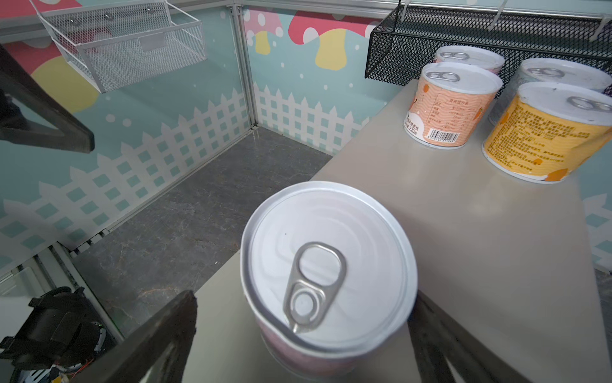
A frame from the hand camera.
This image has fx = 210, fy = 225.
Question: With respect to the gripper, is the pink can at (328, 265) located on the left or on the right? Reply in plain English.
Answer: To center on the pink can at (328, 265), the arm must translate right.

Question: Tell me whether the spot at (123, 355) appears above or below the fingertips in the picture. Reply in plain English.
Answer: In the picture, the spot at (123, 355) is below the fingertips.

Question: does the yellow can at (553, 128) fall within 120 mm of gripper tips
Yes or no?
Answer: No.

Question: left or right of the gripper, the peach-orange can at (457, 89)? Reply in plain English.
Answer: In this image, the peach-orange can at (457, 89) sits on the gripper's right.

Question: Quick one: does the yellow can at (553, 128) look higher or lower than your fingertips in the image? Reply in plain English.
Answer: The yellow can at (553, 128) is higher in the image.

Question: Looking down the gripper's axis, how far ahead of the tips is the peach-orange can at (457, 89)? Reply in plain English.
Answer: Moving straight along its axis, the tool tip reaches the level of the peach-orange can at (457, 89) after 15.6 cm.

